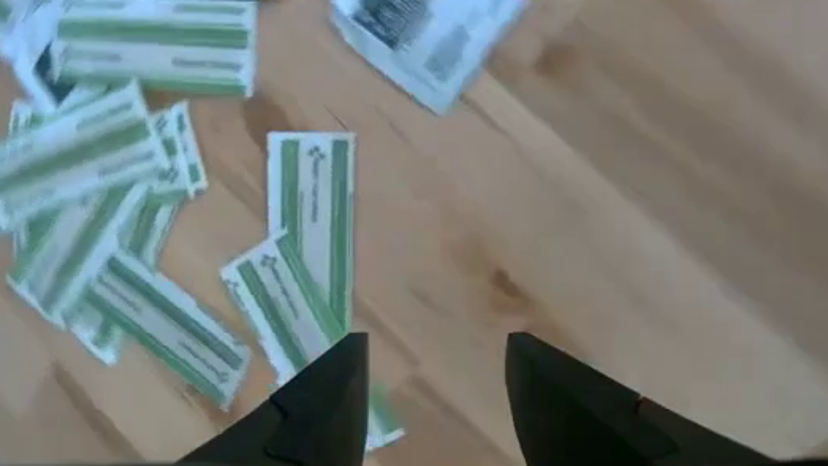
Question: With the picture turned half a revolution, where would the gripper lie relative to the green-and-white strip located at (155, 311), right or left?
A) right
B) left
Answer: B

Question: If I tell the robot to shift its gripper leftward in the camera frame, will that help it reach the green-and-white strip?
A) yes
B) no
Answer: A

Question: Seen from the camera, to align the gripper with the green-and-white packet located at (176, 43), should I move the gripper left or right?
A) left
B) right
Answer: A

